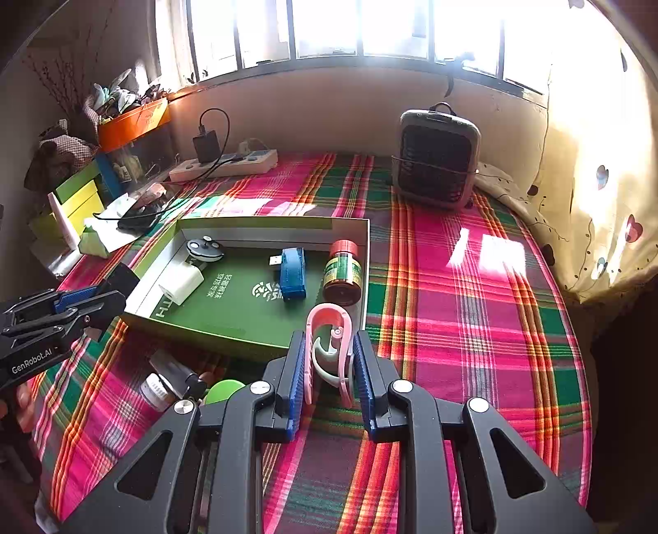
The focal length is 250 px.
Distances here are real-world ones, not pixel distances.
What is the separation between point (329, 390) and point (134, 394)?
17.7 cm

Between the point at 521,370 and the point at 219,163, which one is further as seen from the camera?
the point at 219,163

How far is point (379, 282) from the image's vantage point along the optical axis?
241 mm

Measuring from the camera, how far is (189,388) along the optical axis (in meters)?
0.140

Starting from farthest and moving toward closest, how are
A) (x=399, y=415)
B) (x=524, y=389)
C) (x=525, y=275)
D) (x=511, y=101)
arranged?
(x=511, y=101) → (x=525, y=275) → (x=524, y=389) → (x=399, y=415)

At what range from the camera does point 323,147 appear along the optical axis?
50.9 centimetres

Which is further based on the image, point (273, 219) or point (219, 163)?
point (219, 163)

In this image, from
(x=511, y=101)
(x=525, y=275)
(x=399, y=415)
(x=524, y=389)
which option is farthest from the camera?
(x=511, y=101)

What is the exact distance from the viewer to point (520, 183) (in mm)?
400

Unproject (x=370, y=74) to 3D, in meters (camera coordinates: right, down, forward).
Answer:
(0.084, -0.391, 0.372)

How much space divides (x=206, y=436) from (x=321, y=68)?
57.3 centimetres

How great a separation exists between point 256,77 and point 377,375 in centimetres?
61.3

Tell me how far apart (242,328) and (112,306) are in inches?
4.51

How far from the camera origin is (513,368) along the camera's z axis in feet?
0.533

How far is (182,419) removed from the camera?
2.34 inches

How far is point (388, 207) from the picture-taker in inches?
13.20

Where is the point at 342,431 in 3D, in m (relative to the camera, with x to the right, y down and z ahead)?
(0.010, 0.105, 0.148)

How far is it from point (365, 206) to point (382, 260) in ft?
0.371

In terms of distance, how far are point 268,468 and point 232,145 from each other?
0.654 meters

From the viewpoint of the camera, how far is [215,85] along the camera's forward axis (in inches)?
17.65

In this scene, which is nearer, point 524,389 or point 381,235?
point 524,389

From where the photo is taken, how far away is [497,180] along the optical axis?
37.5 cm

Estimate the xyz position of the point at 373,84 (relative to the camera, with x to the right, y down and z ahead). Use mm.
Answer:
(90, -373, 385)
